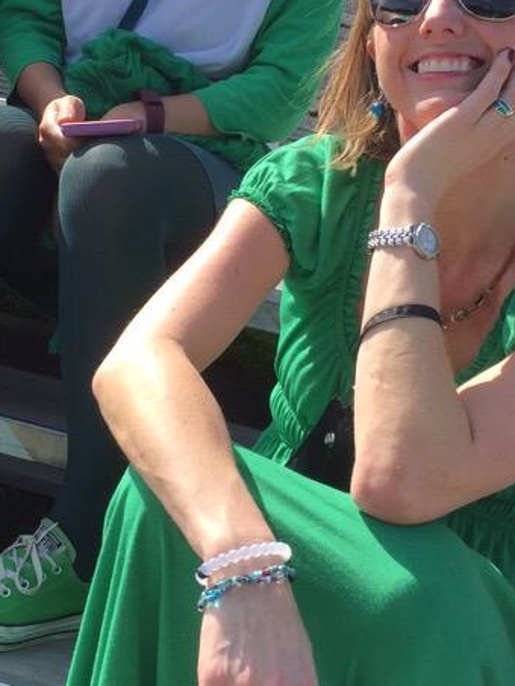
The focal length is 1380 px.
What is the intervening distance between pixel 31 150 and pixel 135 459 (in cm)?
80

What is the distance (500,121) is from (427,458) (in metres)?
0.48

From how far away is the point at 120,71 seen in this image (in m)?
2.45

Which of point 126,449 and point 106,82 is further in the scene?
point 106,82

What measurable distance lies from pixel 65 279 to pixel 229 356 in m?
1.40

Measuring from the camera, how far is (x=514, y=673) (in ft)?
5.69

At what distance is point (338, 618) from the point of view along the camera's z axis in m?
1.56

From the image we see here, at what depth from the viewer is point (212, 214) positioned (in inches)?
89.6

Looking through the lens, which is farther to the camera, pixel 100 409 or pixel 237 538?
pixel 100 409

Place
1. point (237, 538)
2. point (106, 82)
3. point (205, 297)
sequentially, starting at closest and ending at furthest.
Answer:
point (237, 538), point (205, 297), point (106, 82)

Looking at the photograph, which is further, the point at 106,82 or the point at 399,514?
the point at 106,82

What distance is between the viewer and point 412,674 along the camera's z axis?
1.55 metres

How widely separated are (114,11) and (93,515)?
972 mm

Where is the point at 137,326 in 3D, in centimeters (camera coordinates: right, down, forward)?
(-16, -2, 185)

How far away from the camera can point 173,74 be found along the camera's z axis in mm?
2472

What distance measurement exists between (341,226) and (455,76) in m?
0.26

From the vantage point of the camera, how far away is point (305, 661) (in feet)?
5.01

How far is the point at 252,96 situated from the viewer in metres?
2.43

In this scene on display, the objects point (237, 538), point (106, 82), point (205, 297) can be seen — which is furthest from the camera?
point (106, 82)

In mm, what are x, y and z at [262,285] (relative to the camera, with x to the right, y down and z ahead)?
(7, -80, 1916)

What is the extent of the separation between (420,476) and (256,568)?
0.76 ft

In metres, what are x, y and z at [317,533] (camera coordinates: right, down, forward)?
(0.07, 0.22, 1.63)

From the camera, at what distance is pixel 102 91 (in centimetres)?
246
